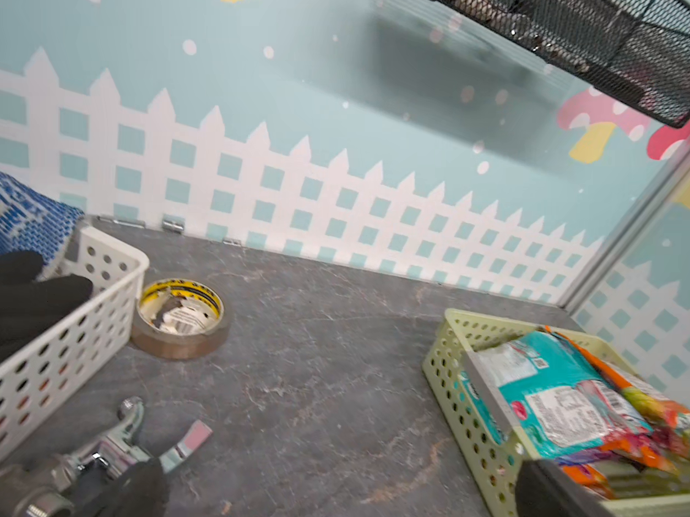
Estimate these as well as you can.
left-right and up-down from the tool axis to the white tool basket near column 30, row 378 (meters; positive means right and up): -0.185, -0.066
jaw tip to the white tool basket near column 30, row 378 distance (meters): 0.226
